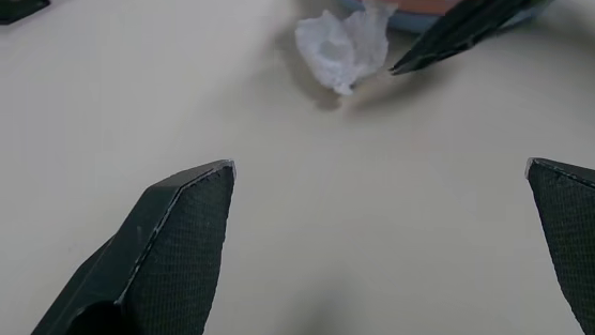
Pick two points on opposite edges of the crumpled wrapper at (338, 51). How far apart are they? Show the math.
Physical size: about 5.3 cm
Opposite edges: (305, 61), (387, 38)
Size in pixels = sqrt((387 - 305)^2 + (61 - 38)^2) = 85 px
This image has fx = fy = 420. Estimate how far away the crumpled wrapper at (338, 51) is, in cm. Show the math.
Distance = focal length * physical size / size in pixels = 420 * 5.3 / 85 = 26.2 cm
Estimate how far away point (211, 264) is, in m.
0.084
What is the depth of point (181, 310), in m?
0.069
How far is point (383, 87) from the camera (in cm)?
25.1
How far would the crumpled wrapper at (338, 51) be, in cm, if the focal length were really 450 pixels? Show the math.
Distance = focal length * physical size / size in pixels = 450 * 5.3 / 85 = 28.1 cm
